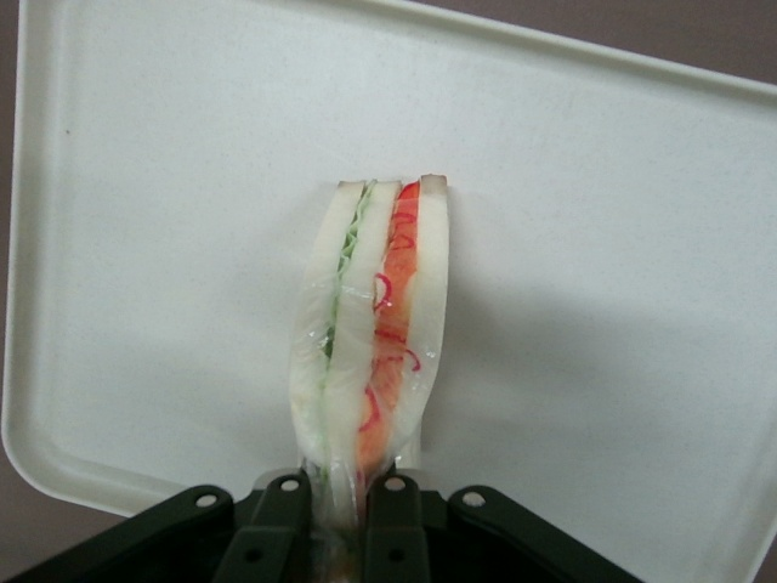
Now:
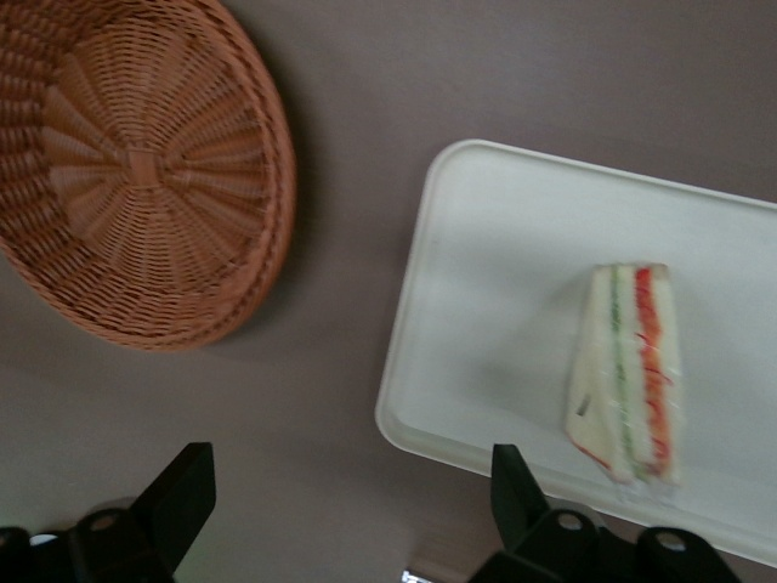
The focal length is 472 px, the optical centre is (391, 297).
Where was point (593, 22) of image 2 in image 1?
out of view
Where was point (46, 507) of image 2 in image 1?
out of view
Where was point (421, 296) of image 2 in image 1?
[63, 235]
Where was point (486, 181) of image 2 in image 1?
[138, 29]
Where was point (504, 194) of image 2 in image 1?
[169, 52]
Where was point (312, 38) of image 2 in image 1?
out of view
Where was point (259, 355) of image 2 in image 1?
out of view
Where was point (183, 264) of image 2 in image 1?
out of view
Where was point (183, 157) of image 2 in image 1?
out of view
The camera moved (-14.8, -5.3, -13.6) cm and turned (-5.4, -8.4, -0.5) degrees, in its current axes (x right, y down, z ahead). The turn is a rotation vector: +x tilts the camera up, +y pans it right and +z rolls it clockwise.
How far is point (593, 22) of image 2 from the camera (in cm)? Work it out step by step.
Same point in image 1: out of view, so can't triangulate
Depth by eye ~ 30.0 cm
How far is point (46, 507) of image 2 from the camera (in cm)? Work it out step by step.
Same point in image 1: out of view, so can't triangulate
Depth by eye ~ 57.3 cm
